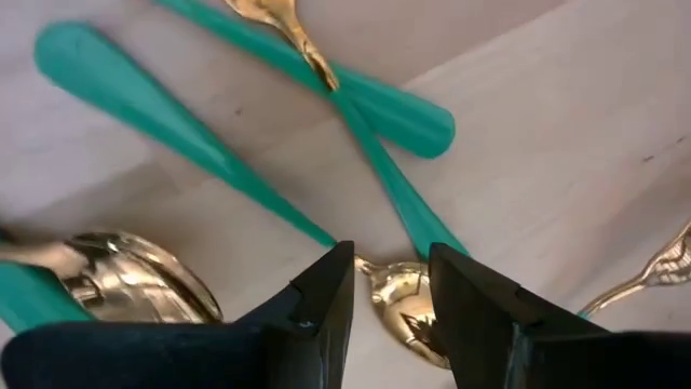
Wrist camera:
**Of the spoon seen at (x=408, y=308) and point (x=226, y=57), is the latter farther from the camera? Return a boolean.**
false

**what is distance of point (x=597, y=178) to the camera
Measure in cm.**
15.1 centimeters

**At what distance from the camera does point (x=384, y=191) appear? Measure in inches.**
5.1 inches

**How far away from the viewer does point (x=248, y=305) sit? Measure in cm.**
13.1 centimeters

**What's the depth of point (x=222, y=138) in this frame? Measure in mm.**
109 millimeters

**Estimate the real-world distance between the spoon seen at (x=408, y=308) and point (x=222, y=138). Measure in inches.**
3.8 inches

